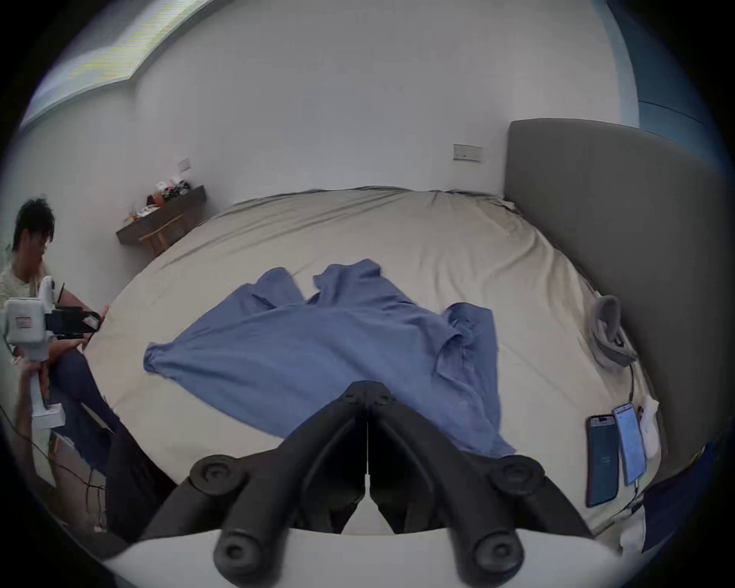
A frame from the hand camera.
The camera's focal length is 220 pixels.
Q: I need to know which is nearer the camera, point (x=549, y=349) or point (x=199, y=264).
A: Point (x=549, y=349)
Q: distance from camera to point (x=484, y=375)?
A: 11.6 in
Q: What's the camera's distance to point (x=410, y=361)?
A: 13.0 in
